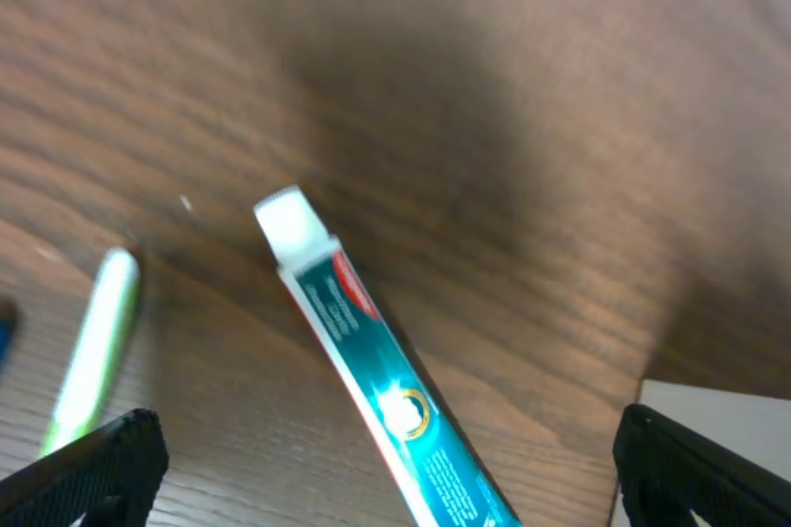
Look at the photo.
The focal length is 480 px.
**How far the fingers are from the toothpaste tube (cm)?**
7.2 centimeters

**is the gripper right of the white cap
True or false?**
true

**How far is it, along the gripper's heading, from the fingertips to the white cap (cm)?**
6.3 centimeters

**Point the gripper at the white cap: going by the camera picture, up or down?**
up

